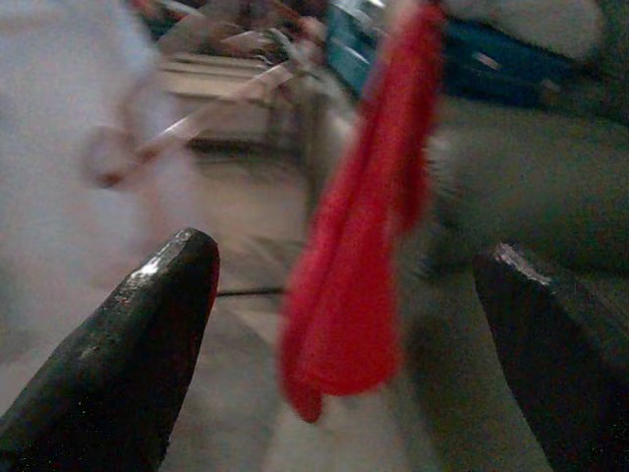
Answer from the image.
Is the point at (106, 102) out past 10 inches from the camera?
yes

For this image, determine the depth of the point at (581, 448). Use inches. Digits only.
2.6

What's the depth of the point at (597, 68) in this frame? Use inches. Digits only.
33.7

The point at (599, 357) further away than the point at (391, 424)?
no

